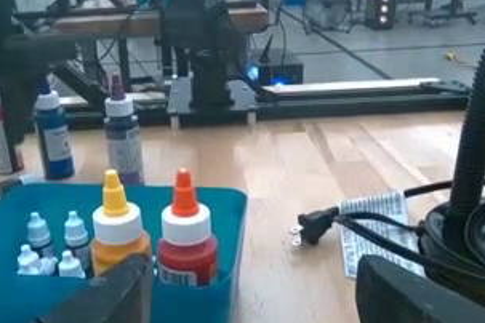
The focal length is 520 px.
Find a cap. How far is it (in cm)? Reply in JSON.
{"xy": [188, 215], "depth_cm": 27.2}
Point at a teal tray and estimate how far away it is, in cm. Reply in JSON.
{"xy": [2, 299], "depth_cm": 29.8}
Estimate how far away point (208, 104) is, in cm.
74.2
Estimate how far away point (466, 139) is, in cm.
36.6
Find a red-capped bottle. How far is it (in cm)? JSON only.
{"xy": [188, 251], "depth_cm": 27.0}
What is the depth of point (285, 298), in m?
0.373
